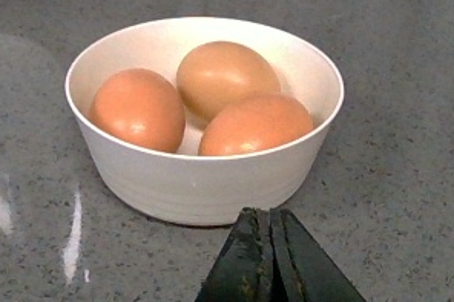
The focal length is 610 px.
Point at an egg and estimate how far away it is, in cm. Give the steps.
Location: (137, 108)
Endpoints: (98, 90), (185, 124)
Size in the image = √((185 − 98)² + (124 − 90)²) = 93 px
Physical size ≈ 4.1 cm
Depth = focal length × physical size / size in the image = 610 × 4.1 / 93 = 26.9 cm
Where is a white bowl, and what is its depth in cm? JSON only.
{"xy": [181, 187], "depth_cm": 22.8}
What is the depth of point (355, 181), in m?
0.28
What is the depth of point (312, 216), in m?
0.26
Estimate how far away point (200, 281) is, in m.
0.23
